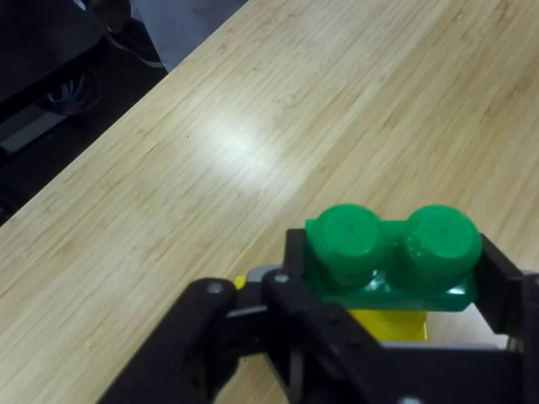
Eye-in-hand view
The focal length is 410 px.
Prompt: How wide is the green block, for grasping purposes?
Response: 3.2 cm

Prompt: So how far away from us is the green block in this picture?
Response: 14.6 cm

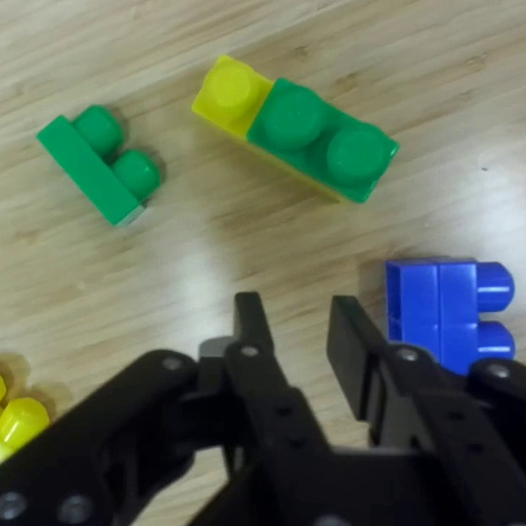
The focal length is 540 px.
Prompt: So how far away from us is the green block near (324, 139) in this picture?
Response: 24.2 cm

